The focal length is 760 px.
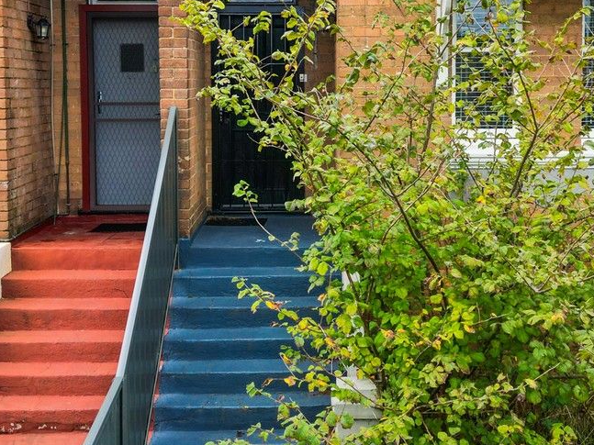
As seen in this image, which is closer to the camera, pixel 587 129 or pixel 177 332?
pixel 587 129

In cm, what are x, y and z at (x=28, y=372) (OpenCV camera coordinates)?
(-207, 113, 610)

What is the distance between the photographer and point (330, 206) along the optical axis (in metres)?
4.13

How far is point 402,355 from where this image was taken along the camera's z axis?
4075 millimetres

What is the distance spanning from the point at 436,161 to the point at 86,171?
16.2 feet

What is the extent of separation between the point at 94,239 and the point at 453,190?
3994mm

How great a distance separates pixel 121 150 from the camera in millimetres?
8349

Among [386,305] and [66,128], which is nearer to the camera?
[386,305]

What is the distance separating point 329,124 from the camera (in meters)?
3.85

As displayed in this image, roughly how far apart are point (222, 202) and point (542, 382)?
4492mm

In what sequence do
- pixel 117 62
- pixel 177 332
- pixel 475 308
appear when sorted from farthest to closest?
pixel 117 62, pixel 177 332, pixel 475 308

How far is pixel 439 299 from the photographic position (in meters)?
4.06

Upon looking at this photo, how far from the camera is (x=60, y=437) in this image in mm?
5808

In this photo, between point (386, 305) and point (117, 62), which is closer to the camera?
point (386, 305)

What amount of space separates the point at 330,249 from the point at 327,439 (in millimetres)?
976

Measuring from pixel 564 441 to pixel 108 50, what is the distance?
6.04 m

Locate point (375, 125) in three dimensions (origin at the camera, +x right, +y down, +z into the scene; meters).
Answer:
(0.51, -0.63, 4.84)

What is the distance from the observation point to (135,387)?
196 inches

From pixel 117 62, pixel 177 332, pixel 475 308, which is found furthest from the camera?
pixel 117 62

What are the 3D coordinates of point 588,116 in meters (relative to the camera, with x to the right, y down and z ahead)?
(1.99, -0.73, 5.14)

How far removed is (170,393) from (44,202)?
309 cm

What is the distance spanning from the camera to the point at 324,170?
14.3ft

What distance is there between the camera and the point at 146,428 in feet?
17.8
